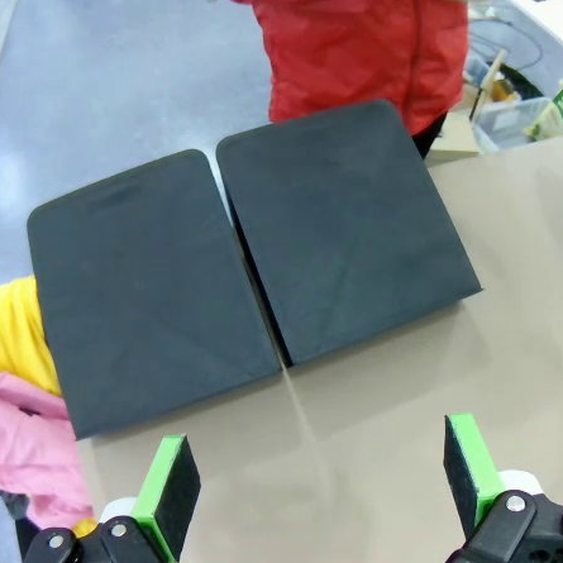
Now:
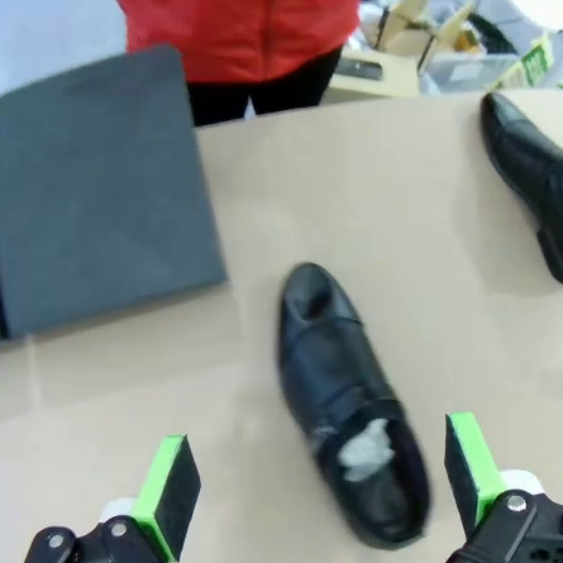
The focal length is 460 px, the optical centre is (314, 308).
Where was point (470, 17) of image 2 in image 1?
[500, 67]
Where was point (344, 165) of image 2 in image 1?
[516, 201]
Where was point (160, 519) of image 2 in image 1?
on the gripper
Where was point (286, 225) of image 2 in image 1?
[491, 252]
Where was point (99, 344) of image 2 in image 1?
[362, 369]
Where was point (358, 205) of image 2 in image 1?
[536, 232]
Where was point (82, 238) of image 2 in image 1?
[357, 267]
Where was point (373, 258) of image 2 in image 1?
[559, 271]
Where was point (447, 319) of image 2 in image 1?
out of view
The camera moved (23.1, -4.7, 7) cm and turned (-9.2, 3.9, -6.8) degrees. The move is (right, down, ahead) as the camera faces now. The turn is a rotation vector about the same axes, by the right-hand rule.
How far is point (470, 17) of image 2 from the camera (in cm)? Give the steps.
Match in image 1: (500, 67)
Lens distortion: too large to triangulate
Depth ≈ 173.6 cm
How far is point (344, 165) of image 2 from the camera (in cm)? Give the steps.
Match in image 1: (516, 201)
Lens distortion: too large to triangulate
Depth ≈ 51.2 cm
